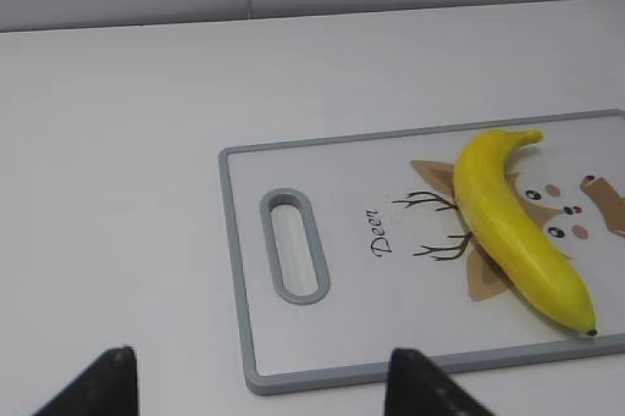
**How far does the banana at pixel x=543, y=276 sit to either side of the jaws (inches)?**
7.2 inches to the right

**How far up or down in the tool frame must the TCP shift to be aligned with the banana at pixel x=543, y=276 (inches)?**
3.5 inches down

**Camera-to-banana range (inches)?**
14.9 inches

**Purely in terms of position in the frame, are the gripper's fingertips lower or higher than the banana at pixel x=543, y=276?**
lower

